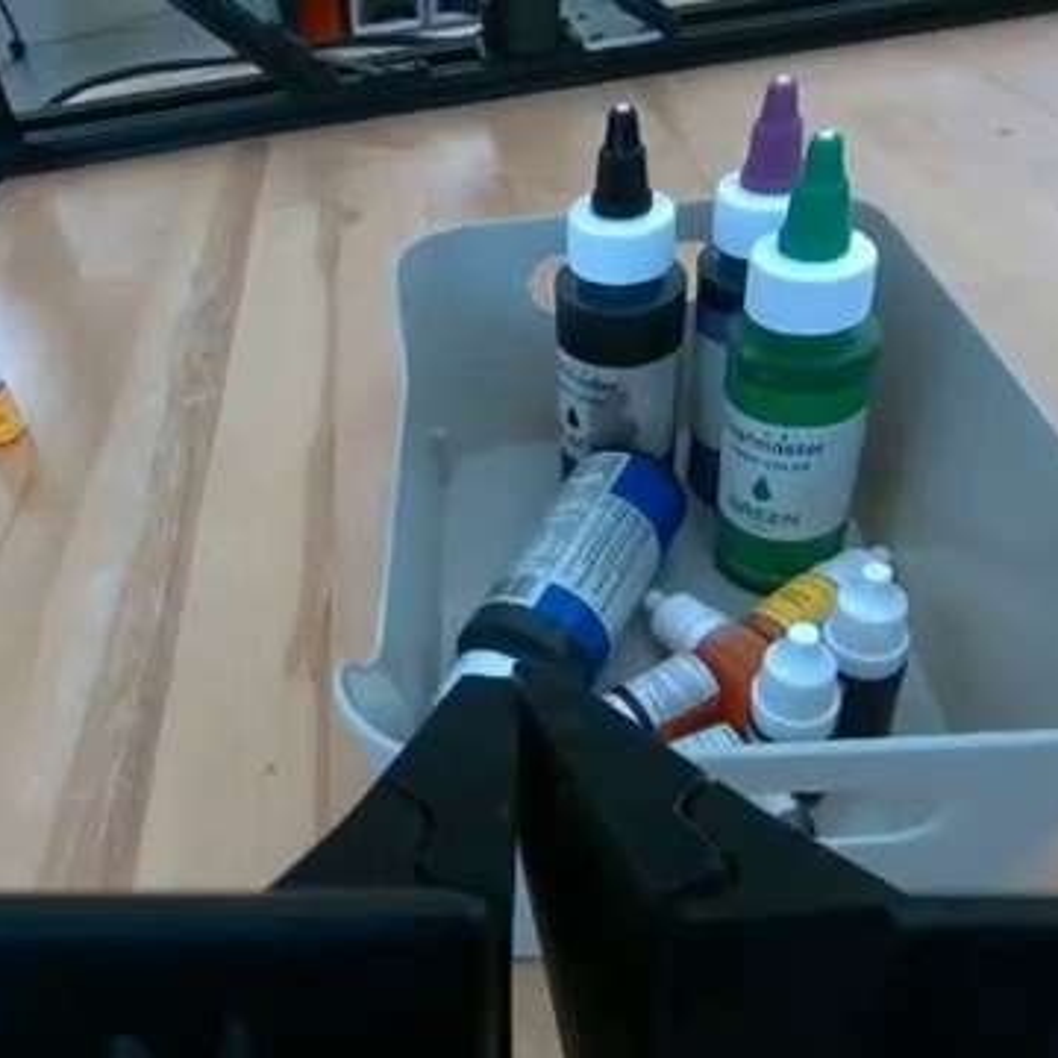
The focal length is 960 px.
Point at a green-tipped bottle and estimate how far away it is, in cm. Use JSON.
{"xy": [803, 342], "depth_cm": 21.2}
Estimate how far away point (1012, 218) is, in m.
0.410
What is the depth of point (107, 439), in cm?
37.8
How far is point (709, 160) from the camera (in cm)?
49.9
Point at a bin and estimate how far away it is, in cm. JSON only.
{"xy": [1056, 677], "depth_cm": 18.5}
